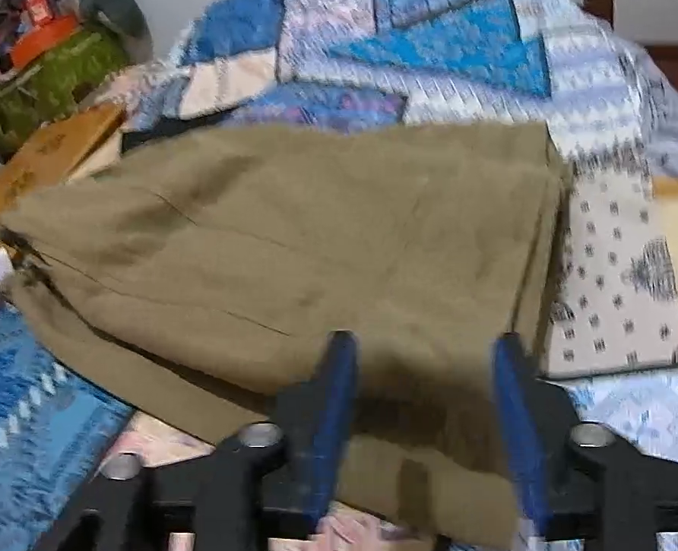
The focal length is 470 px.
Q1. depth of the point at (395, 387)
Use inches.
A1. 7.1

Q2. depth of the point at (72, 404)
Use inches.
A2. 7.7

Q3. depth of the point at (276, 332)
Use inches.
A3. 8.1

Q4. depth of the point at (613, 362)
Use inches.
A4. 8.9

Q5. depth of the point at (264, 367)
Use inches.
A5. 7.4

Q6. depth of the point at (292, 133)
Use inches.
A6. 12.4

